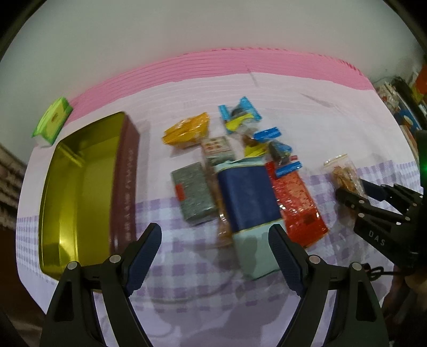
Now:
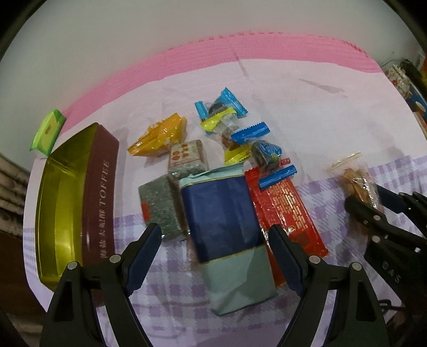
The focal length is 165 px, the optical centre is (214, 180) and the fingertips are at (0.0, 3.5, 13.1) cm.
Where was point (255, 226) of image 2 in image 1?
[275, 204]
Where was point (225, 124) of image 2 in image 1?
[246, 126]
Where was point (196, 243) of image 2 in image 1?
[232, 216]
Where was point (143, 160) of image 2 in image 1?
[169, 151]
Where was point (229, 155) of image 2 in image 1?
[250, 151]
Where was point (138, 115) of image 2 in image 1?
[159, 111]
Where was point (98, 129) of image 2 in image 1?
[125, 118]
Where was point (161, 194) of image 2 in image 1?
[195, 178]
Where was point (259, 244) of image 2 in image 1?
[279, 218]
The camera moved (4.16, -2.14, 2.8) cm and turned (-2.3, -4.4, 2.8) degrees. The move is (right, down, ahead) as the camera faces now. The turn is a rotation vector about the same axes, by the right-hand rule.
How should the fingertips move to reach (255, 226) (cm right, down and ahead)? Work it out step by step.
Same point in image 1: (275, 204)
Lens distortion: too large to triangulate
Estimated depth ~ 12.1 cm
Right of the camera ~ 3.2 cm
Down from the camera ~ 3.6 cm
Offset = (right, down, depth) - fingertips = (3.2, 3.6, 12.1) - (0.0, 3.5, 13.1) = (3.2, 0.1, -1.0) cm
Is that point where the fingertips would close? maybe
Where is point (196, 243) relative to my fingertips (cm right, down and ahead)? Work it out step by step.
Same point in image 1: (232, 216)
Lens distortion: small
Without the rotation = (232, 216) rotated by (2.3, 4.4, -2.8) degrees = (246, 208)
Shift in x = 246 - 196 = 50 px
Pixels from centre = 246 - 214 = 32 px
Depth = (focal length * move right - pixels from centre * move ahead) / shift = (165 * 4.16 - 32 * 2.8) / 50 = (686.4 - 89.6) / 50 = 596.8 / 50 = 11.9 cm
Right of the camera ~ -1.3 cm
Down from the camera ~ 4.8 cm
Offset = (right, down, depth) - fingertips = (-1.3, 4.8, 11.9) - (0.0, 3.5, 13.1) = (-1.3, 1.3, -1.2) cm
Is that point where the fingertips would close? maybe
